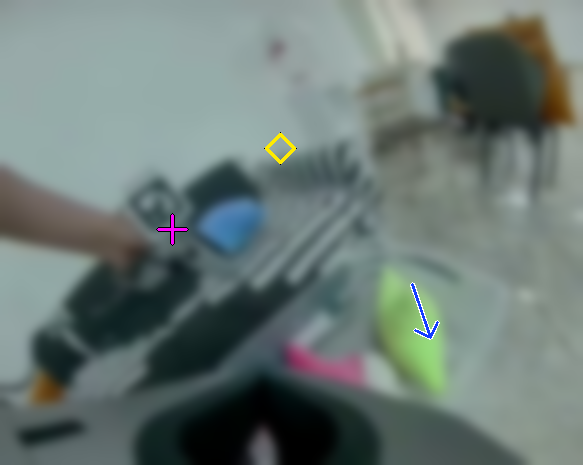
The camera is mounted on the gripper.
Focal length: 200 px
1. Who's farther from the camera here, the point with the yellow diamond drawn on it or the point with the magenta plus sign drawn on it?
The point with the yellow diamond drawn on it
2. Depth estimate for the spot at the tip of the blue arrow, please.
376 mm
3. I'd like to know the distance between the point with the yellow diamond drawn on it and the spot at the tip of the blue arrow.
1287 mm
